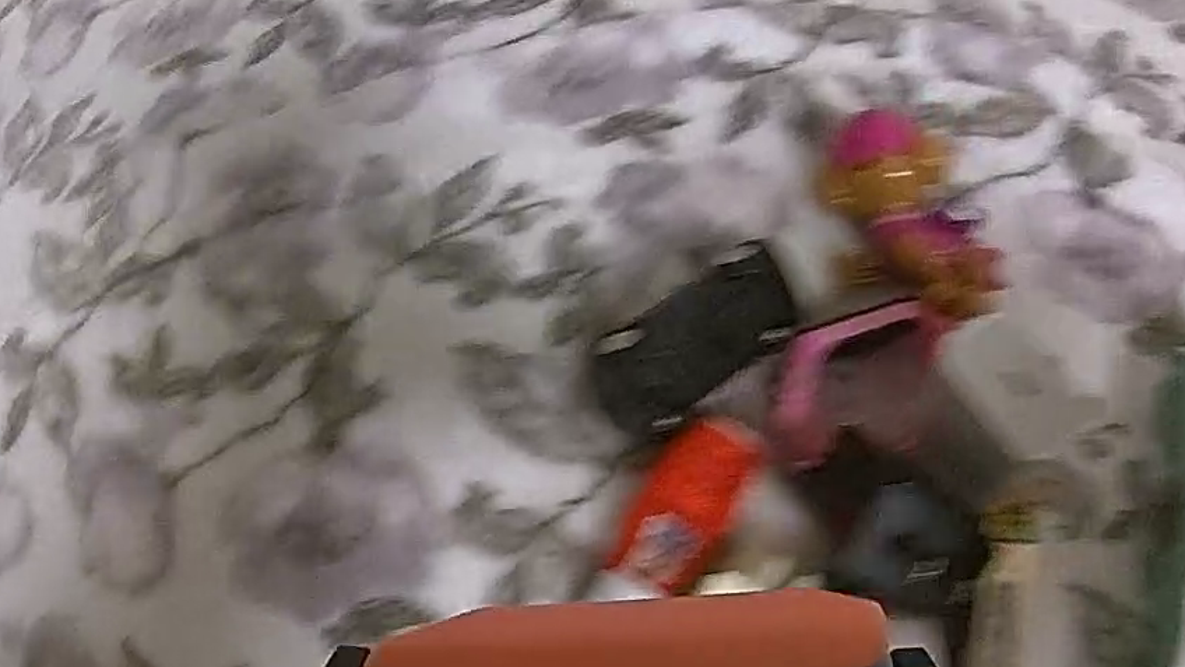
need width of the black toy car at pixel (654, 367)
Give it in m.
0.03m or so.

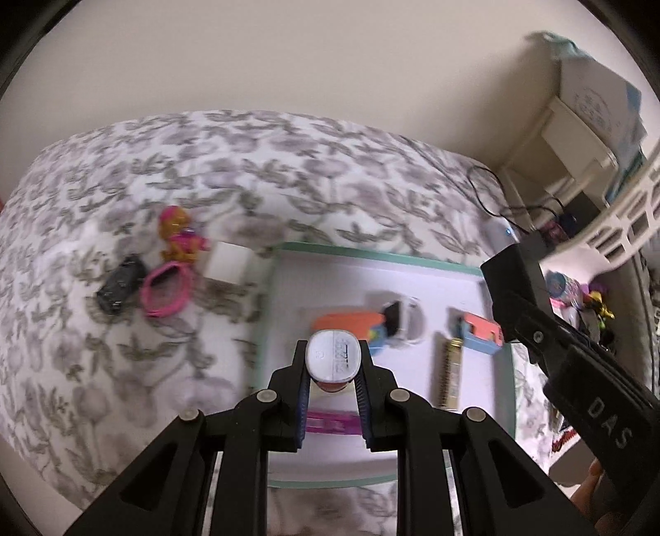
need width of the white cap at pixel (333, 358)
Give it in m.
0.02m or so.

